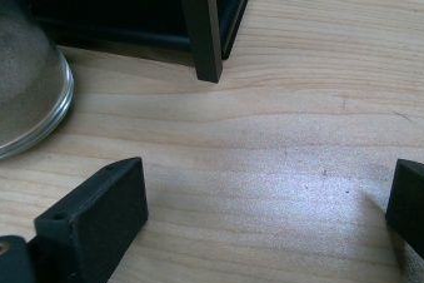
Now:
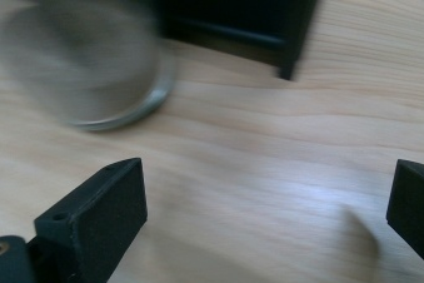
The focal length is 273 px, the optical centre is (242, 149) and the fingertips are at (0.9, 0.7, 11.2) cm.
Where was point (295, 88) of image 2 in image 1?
[219, 89]
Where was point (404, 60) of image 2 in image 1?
[337, 47]
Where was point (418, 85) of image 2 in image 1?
[352, 73]
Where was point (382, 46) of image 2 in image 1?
[313, 34]
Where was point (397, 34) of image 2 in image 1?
[329, 19]
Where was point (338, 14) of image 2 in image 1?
[266, 4]
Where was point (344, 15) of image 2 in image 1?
[272, 4]
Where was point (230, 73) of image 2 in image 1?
[145, 80]
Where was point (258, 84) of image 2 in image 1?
[176, 89]
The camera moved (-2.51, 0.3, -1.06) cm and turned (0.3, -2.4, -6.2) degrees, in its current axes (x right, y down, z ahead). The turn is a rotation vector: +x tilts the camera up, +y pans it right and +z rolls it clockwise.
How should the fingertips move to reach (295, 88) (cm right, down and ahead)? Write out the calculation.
Same point in image 1: (219, 89)
Lens distortion: small
With the camera's turn undone = (219, 89) rotated by (-0.3, 2.4, 6.2) degrees = (237, 89)
Disparity in x = 237 - 295 = -58 px
Pixels from centre = 237 - 242 = -5 px
Depth = (focal length × move right - pixels from centre × move ahead) / disparity = (273 × (-2.51) - (-5) × (-1.06)) / (-58) = (-685.23 - 5.3) / (-58) = -690.53 / (-58) = 11.9 cm
Right of the camera = (x - centre x) × depth / focal length = (295 - 242) × 11.9 / 273 = 2.3 cm
Down from the camera = (y - centre y) × depth / focal length = (88 - 149) × 11.9 / 273 = -2.7 cm
Offset = (right, down, depth) - fingertips = (2.3, -2.7, 11.9) - (0.9, 0.7, 11.2) = (1.4, -3.4, 0.7) cm
Would the fingertips close on that exact spot? no
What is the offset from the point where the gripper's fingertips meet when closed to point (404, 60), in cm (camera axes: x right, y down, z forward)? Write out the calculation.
Same point in image 1: (337, 47)
Lens distortion: small
With the camera's turn undone = (337, 47) rotated by (-0.3, 2.4, 6.2) degrees = (360, 59)
Disparity in x = 360 - 404 = -44 px
Pixels from centre = 360 - 242 = 118 px
Depth = (focal length × move right - pixels from centre × move ahead) / disparity = (273 × (-2.51) - 118 × (-1.06)) / (-44) = (-685.23 - (-125.08)) / (-44) = -560.15 / (-44) = 12.7 cm
Right of the camera = (x - centre x) × depth / focal length = (404 - 242) × 12.7 / 273 = 7.5 cm
Down from the camera = (y - centre y) × depth / focal length = (60 - 149) × 12.7 / 273 = -4.1 cm
Offset = (right, down, depth) - fingertips = (7.5, -4.1, 12.7) - (0.9, 0.7, 11.2) = (6.6, -4.8, 1.5) cm
Would the fingertips close on that exact spot? no
